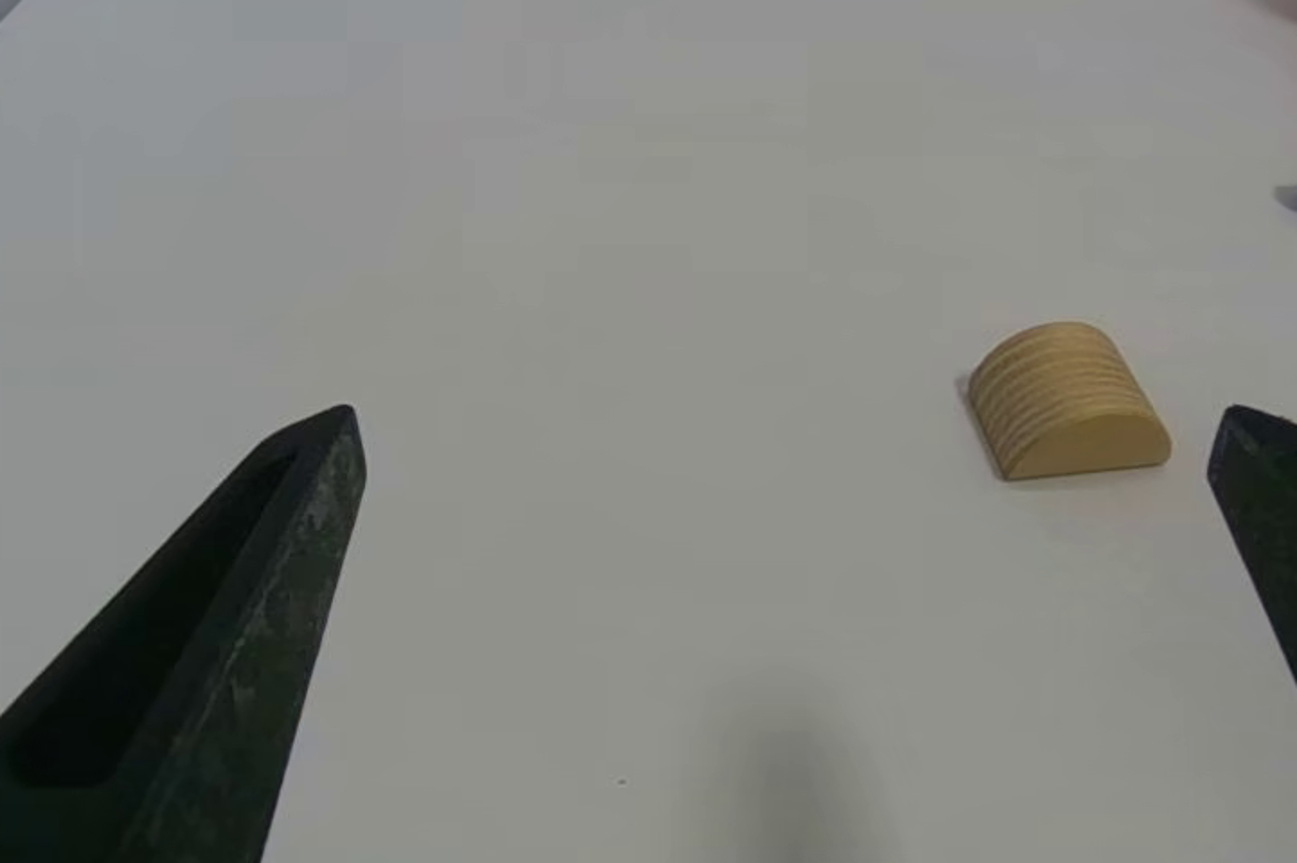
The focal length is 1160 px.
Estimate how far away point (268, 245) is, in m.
0.31
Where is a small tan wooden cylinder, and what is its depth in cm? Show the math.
Position in the image: (1056, 398)
Edges: (973, 408), (1139, 390)
Span in the image = sqrt((1139 - 973)^2 + (408 - 390)^2) = 167 px
True span ≈ 3.4 cm
Depth = focal length * true span / span in the image = 1160 * 3.4 / 167 = 23.6 cm
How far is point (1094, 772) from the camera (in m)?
0.20
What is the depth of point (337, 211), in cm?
31.9
